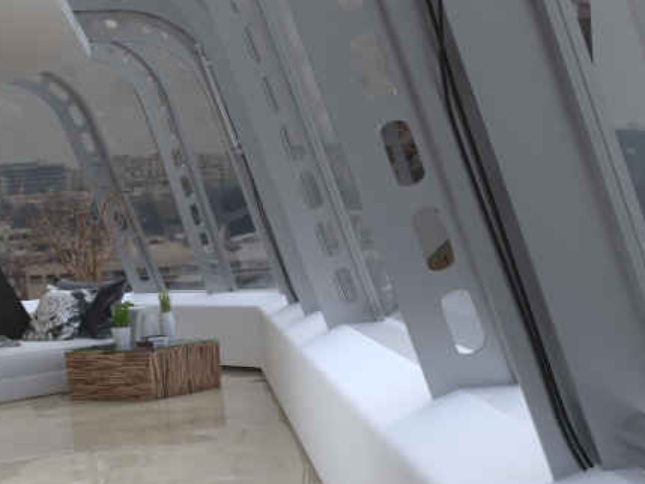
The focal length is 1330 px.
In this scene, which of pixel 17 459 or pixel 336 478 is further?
pixel 17 459

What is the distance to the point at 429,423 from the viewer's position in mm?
4058

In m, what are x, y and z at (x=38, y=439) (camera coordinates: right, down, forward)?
(-1.91, 1.34, 9.15)

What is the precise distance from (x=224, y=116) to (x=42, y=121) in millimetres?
4293

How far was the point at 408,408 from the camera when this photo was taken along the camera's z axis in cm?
444

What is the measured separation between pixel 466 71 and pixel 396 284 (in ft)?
5.55

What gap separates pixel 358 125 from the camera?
4377 mm

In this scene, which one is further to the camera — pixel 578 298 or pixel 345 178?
pixel 345 178

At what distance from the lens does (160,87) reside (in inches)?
523

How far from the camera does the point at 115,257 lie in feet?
45.2

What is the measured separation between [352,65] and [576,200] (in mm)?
1706

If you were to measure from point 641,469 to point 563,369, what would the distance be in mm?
277

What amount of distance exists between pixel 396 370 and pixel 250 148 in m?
4.26

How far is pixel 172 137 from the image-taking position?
526 inches

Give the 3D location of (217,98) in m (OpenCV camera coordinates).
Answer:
(-0.82, -1.12, 10.75)

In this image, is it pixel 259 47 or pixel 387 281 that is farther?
pixel 259 47

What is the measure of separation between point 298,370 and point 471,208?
4818mm

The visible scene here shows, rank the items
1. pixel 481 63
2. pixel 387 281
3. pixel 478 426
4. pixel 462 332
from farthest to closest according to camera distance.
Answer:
pixel 387 281
pixel 462 332
pixel 478 426
pixel 481 63

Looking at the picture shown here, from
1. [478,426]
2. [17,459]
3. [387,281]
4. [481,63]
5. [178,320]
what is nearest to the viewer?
[481,63]

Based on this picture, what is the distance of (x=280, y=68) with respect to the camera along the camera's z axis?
7848mm

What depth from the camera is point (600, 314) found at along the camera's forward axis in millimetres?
2803

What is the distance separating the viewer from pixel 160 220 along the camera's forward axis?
14.3 meters

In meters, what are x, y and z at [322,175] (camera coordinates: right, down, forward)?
(0.00, -0.39, 7.85)
